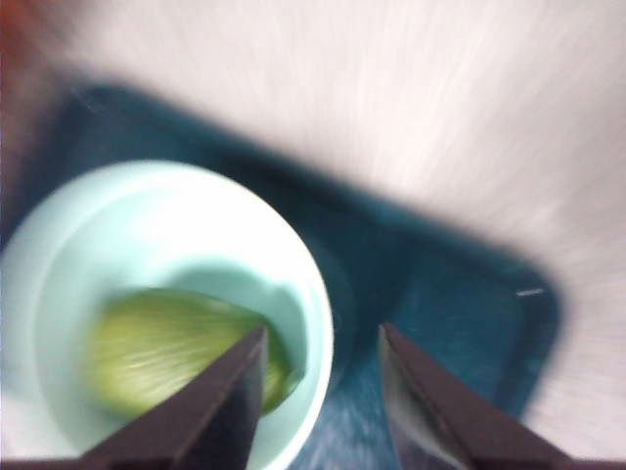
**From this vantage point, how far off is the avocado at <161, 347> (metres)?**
0.153

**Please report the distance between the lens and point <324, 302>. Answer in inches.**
5.8

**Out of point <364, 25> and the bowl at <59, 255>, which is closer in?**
bowl at <59, 255>

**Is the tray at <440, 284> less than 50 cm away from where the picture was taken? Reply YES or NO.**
YES

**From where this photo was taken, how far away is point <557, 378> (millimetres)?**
187

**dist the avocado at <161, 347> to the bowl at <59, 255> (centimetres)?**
5.8

